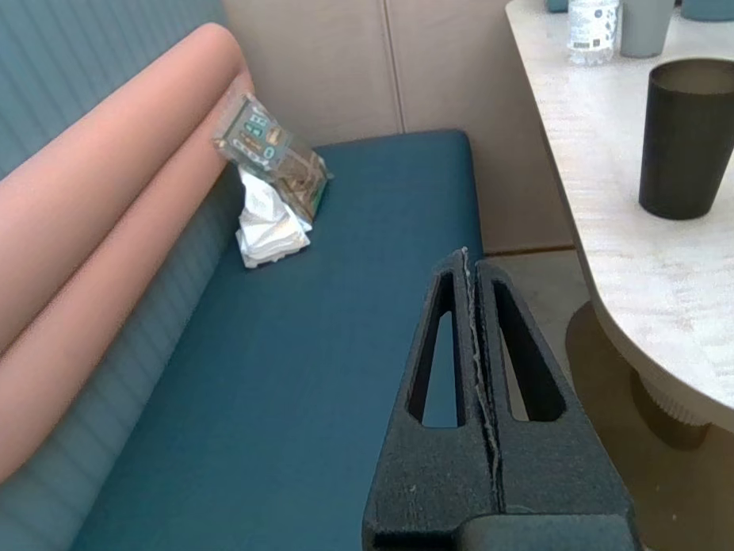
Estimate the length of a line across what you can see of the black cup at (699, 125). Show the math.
Physical size ≈ 13.3 cm
Edges: (691, 219), (706, 58)
Size in the image = √((706 - 691)² + (219 - 58)²) = 162 px
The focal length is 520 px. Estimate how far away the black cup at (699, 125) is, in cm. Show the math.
Distance = focal length × physical size / size in the image = 520 × 13.3 / 162 = 42.7 cm
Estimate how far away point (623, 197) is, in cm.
50.1
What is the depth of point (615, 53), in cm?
83.6
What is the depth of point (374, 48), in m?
1.419
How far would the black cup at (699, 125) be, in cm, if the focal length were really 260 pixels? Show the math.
Distance = focal length × physical size / size in the image = 260 × 13.3 / 162 = 21.3 cm
